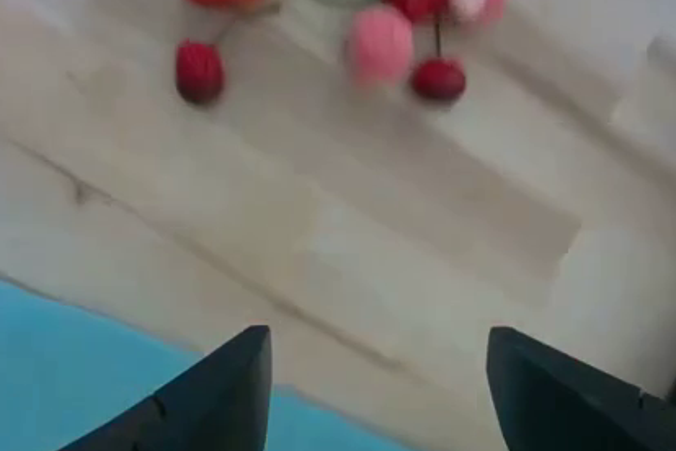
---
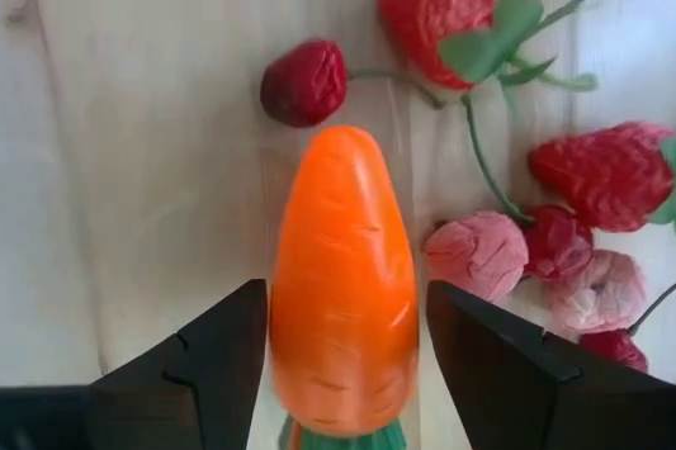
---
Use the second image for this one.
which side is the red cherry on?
right
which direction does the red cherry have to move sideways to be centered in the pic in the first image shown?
right
